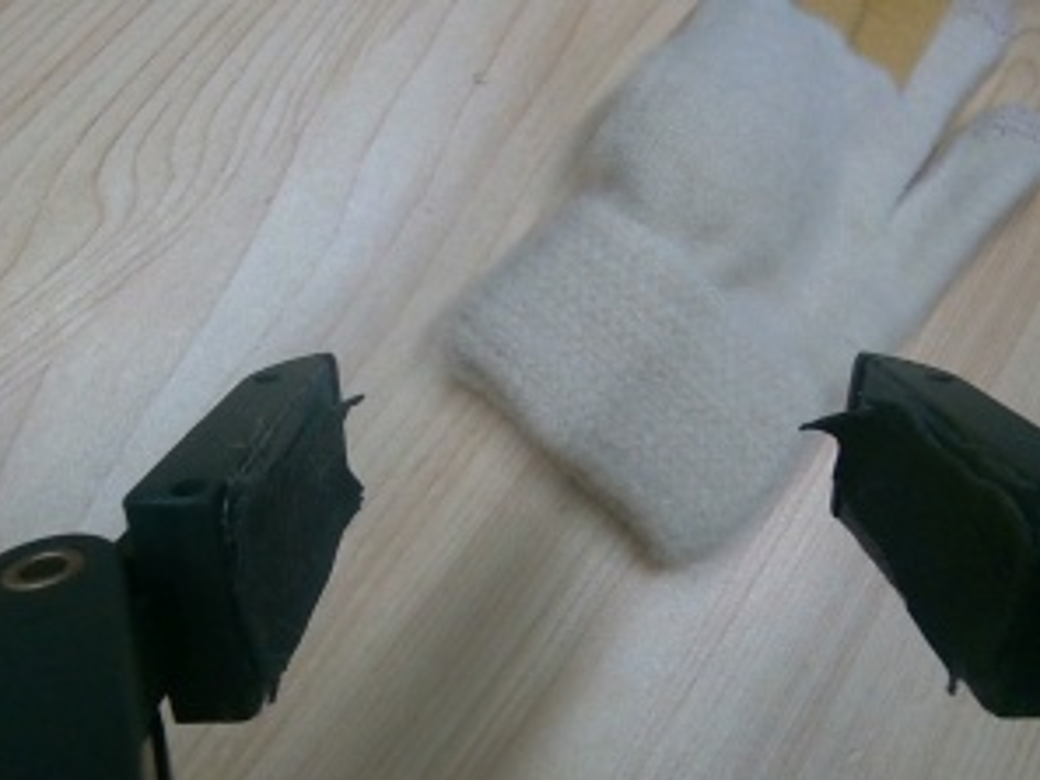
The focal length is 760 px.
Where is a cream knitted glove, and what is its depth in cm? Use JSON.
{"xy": [751, 253], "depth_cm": 18.8}
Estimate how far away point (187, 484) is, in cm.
7.3
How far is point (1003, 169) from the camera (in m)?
0.211
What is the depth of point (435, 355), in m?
0.171
